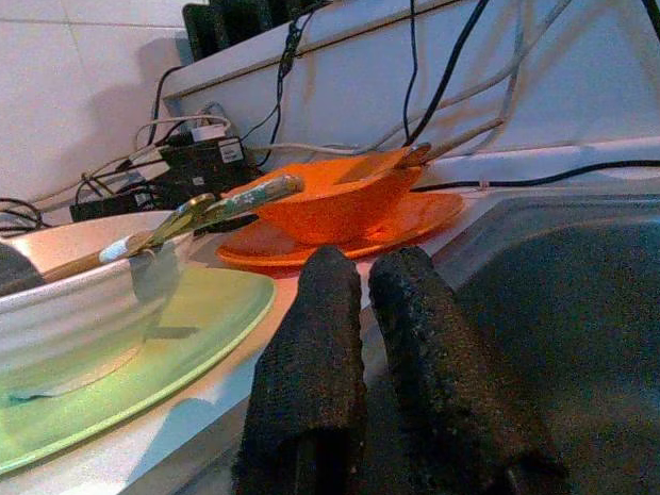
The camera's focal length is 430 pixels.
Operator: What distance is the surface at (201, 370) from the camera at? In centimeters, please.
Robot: The surface at (201, 370) sits about 19.8 cm away.
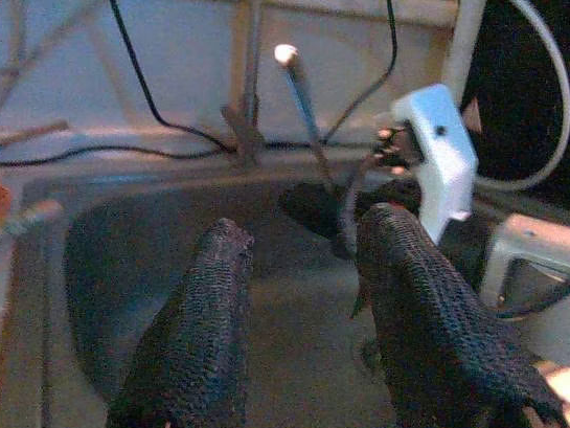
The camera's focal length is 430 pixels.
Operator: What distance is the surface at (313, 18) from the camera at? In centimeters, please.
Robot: The surface at (313, 18) sits about 57.0 cm away.
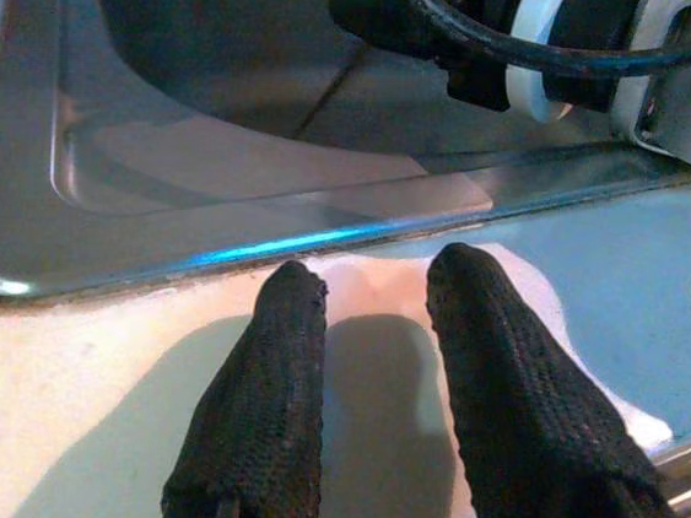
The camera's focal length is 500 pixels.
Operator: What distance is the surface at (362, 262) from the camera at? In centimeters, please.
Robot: The surface at (362, 262) sits about 13.1 cm away.
